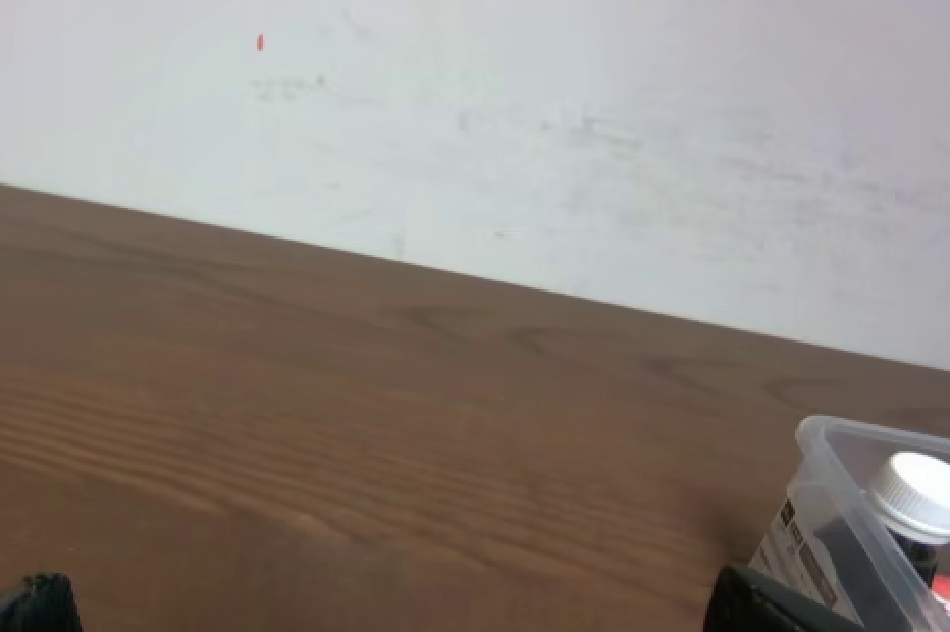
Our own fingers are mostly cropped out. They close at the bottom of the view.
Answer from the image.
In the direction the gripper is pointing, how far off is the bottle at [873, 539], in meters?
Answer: 0.110 m.
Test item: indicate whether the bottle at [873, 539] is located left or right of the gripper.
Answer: Right.
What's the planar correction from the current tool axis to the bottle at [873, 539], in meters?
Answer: Right by 0.175 m, down by 0.084 m.
